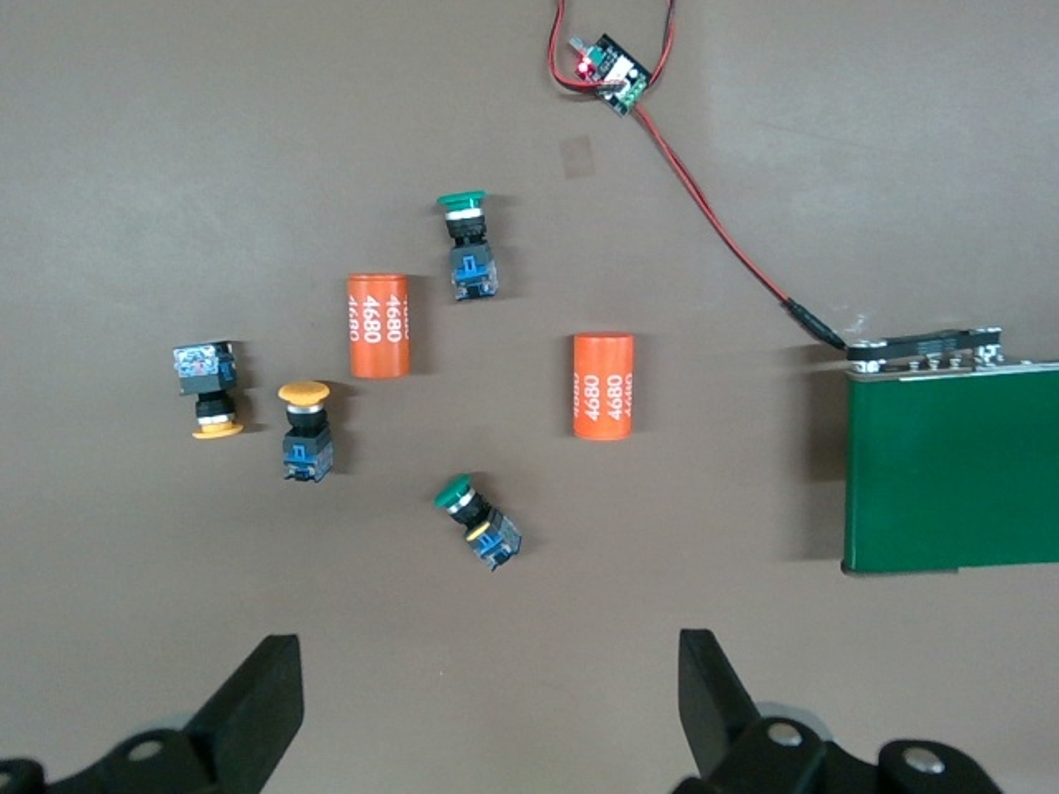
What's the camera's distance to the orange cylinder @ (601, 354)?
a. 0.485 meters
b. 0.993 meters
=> a
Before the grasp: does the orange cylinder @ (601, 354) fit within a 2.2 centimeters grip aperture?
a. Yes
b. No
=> b
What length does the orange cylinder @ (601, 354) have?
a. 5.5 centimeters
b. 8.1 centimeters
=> b
